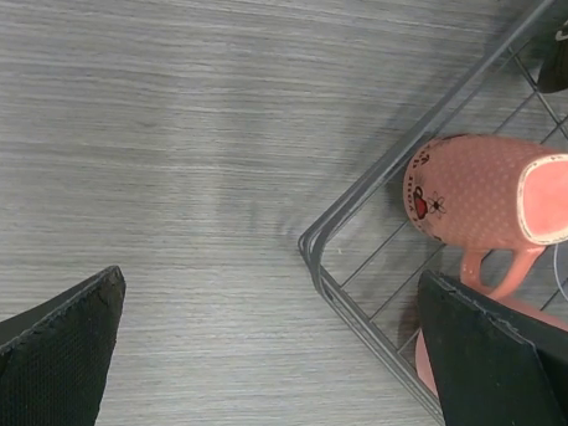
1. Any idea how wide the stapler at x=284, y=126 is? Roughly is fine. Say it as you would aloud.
stapler not visible
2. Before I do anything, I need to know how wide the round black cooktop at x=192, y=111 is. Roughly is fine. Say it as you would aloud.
no round black cooktop visible
3. Point to a small cup.
x=484, y=194
